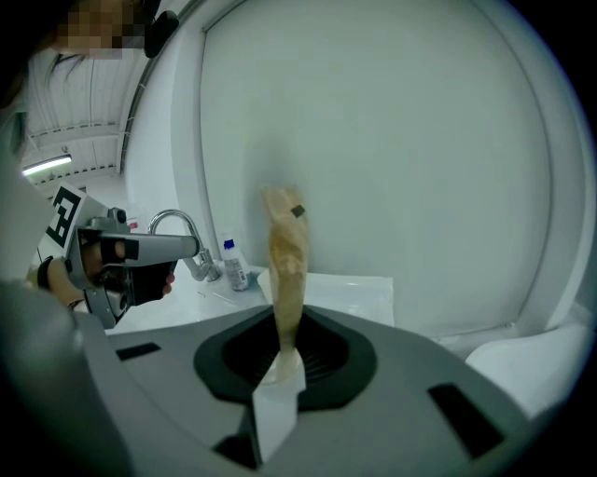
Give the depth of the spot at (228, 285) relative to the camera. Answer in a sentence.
It's 37.2cm away.
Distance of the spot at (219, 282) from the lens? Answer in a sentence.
That's 39.1cm.
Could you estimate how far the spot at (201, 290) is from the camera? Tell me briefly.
36.9cm or so.
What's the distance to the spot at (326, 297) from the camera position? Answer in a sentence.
The camera is 26.7cm from the spot at (326, 297).
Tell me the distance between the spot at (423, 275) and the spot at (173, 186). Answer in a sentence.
They're about 98.5cm apart.
